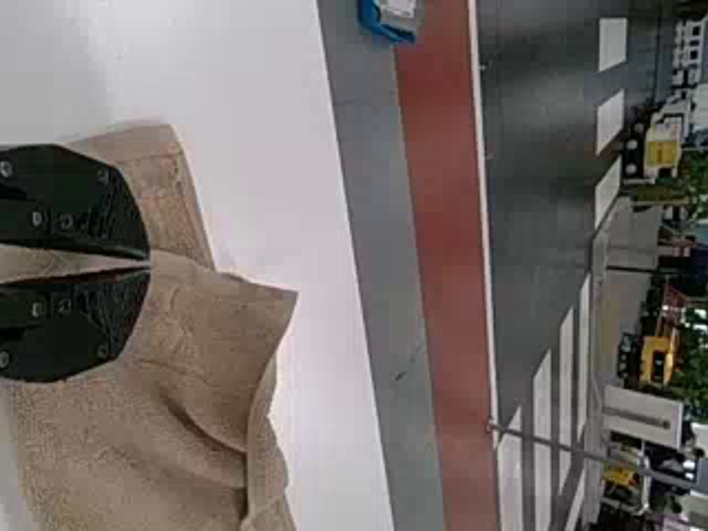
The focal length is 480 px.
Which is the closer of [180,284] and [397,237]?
[180,284]

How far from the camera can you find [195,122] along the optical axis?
29.5 centimetres

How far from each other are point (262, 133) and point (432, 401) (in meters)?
2.46

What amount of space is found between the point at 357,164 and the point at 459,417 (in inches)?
71.99

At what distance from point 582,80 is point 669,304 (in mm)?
9283

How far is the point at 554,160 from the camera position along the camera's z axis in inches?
171.00

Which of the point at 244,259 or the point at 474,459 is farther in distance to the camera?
the point at 474,459

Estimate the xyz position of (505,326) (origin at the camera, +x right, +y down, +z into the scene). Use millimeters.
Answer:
(1089, 442, 3589)

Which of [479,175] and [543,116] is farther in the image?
[543,116]

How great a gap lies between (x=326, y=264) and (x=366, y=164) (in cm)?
152.5

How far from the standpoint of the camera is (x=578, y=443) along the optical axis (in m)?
6.36

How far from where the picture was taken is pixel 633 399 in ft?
22.09

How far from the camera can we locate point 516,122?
11.196 ft

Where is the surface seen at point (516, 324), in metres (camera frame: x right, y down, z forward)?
(1.235, 0.450, 3.798)

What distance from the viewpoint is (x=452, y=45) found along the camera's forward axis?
2.45m

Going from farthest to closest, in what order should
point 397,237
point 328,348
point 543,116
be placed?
point 543,116 > point 397,237 > point 328,348

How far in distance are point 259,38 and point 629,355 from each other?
9483 mm

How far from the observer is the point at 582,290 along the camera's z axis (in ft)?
19.49

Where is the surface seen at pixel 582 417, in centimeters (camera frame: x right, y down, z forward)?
(295.5, 197.2, 649.2)

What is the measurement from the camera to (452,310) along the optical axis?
8.977 ft

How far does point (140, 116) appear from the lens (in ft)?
0.87

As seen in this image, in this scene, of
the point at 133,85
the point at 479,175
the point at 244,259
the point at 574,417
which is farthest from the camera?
the point at 574,417

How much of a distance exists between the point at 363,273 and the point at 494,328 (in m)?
1.75
